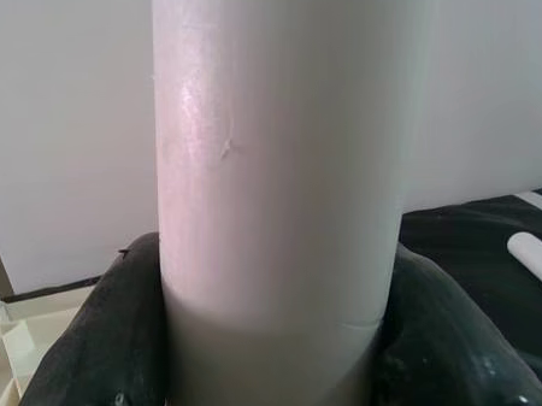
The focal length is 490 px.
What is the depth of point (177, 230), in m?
0.066
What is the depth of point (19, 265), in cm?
63.8
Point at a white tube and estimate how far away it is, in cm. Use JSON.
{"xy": [290, 27], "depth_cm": 5.5}
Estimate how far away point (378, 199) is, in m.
0.061
